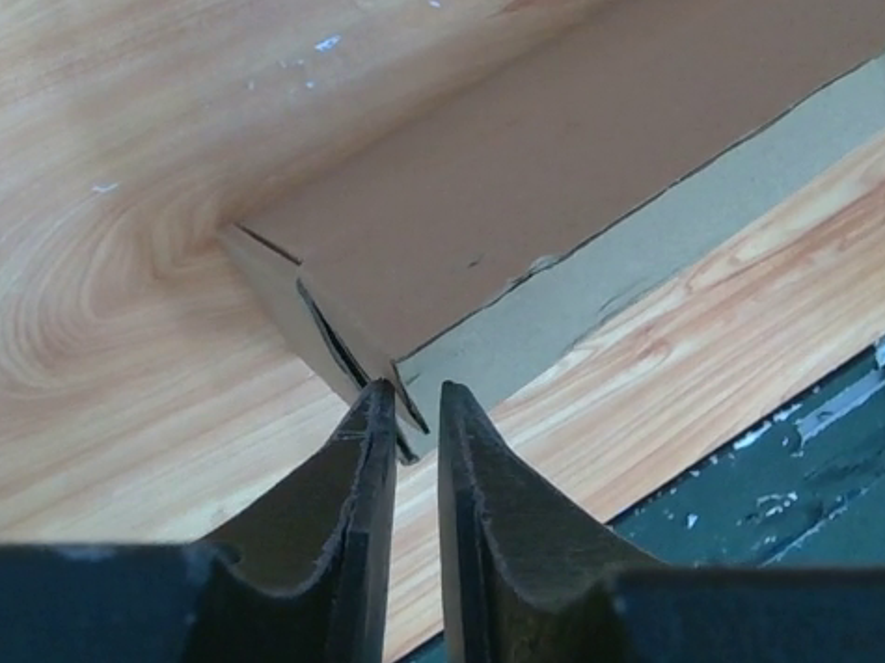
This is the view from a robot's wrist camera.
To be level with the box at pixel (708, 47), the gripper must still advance 9.8 cm.
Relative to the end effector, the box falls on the right.
